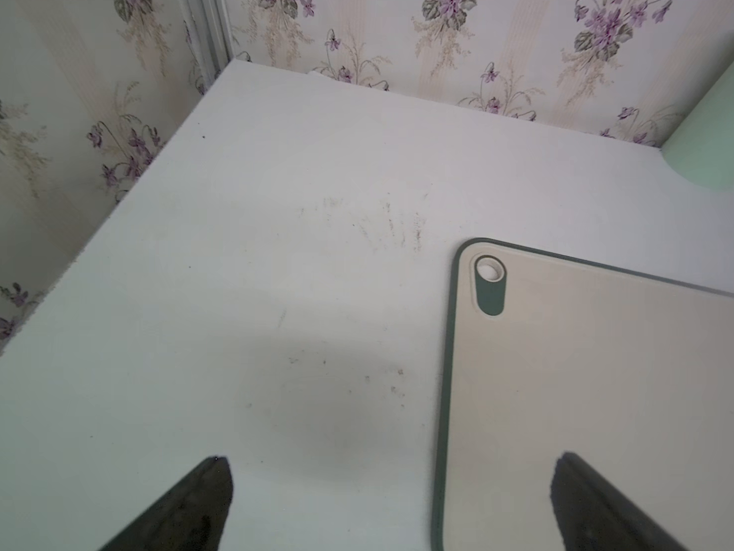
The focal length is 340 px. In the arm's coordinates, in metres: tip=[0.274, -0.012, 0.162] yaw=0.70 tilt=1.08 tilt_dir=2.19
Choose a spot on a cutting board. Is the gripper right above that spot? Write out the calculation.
Cutting board: at (695, 387)
Spot straight below the gripper: (362, 503)
Gap right in the image ~ 0.288 m
Gap up in the image ~ 0.081 m
Image right, in the arm's axes = (cos(yaw), sin(yaw)) = (cos(0.70), sin(0.70)) = (0.765, 0.644)
Image up, in the arm's axes = (-sin(yaw), cos(yaw)) = (-0.644, 0.765)
Move = gap right * image right + gap up * image up = 0.288 * (0.765, 0.644) + 0.081 * (-0.644, 0.765) = (0.168, 0.247) m
Target = tip + move = (0.274, -0.012) + (0.168, 0.247) = (0.442, 0.235) m
Distance to move = sqrt(0.168**2 + 0.247**2) = 0.299 m
Lined up (within 0.02 m)? 0.299 >= 0.02, so no
